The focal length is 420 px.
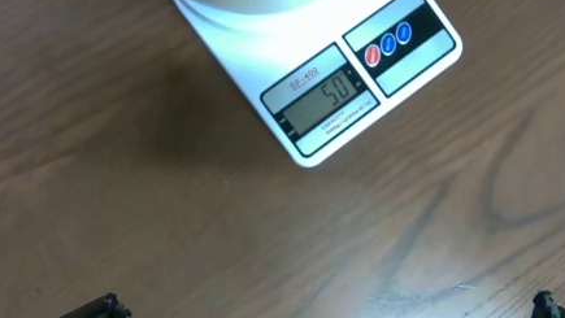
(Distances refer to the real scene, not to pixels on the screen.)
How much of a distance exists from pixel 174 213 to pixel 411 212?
0.169m

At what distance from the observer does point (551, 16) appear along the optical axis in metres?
0.312

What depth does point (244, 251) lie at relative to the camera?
0.301m

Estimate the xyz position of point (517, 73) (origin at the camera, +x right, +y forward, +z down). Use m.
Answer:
(0.180, 0.306, -0.066)

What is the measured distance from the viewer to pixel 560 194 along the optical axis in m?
0.288

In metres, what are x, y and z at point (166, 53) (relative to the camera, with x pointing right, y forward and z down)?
(-0.085, 0.331, -0.078)

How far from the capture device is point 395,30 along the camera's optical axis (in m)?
0.300

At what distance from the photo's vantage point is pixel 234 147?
12.37 inches

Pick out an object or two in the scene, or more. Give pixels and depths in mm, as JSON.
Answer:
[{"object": "scale", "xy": [355, 87], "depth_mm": 298}]

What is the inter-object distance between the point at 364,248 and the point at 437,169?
0.079m

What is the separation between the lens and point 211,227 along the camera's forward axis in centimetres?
30.6

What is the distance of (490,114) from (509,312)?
0.475ft

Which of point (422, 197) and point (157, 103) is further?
point (157, 103)

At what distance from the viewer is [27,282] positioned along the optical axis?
31.0 centimetres

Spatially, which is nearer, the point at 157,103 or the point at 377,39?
the point at 377,39

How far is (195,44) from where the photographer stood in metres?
0.330

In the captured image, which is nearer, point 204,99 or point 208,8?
point 208,8

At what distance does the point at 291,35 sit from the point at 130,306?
220 millimetres
